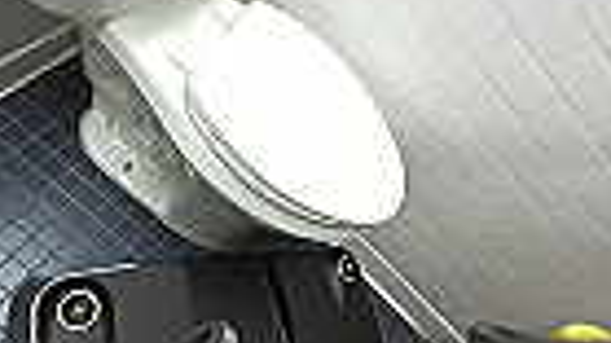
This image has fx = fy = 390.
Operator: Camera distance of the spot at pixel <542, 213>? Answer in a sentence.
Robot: In camera coordinates, the spot at pixel <542, 213> has a depth of 89.7 cm.
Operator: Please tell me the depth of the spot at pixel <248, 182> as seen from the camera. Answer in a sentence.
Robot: Looking through the camera, the spot at pixel <248, 182> is about 59.6 cm away.
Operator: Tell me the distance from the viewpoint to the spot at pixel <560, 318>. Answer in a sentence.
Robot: The spot at pixel <560, 318> lies at roughly 108.4 cm from the camera.
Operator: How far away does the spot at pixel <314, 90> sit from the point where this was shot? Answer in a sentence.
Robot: The scene depth at the spot at pixel <314, 90> is 72.4 cm.
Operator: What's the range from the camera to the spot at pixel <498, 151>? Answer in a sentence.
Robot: Along the camera's viewing axis, the spot at pixel <498, 151> is 84.4 cm out.
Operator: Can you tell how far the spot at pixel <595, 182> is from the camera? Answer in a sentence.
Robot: In camera coordinates, the spot at pixel <595, 182> has a depth of 80.0 cm.
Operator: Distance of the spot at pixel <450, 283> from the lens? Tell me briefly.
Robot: The spot at pixel <450, 283> sits 119.7 cm from the camera.
